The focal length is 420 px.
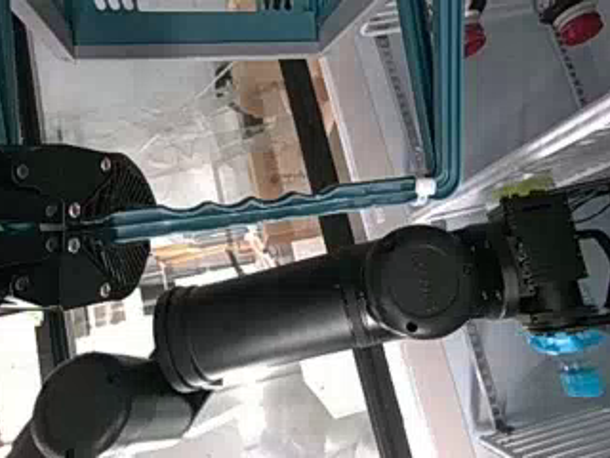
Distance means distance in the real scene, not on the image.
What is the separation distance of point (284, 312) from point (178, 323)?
0.078 m

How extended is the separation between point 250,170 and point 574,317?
1177 millimetres

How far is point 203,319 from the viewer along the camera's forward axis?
0.292m

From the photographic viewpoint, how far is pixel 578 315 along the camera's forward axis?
29.4cm

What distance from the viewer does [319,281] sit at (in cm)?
29.0

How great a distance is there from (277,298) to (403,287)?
0.086m

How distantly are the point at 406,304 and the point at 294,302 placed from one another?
7.5 centimetres

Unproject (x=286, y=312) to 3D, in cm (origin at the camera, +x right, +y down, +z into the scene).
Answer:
(-1.3, 5.8, 28.8)

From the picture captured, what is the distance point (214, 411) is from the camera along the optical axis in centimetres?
114.7

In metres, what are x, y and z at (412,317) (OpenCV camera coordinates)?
(0.069, 0.057, 0.268)

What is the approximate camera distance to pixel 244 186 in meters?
1.381

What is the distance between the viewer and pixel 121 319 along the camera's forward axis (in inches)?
47.54

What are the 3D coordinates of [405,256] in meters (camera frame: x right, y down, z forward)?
(0.065, 0.018, 0.274)

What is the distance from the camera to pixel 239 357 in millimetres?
291

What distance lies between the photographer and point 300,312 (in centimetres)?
28.7

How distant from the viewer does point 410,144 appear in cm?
65.7

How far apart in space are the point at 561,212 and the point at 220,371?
0.878 ft
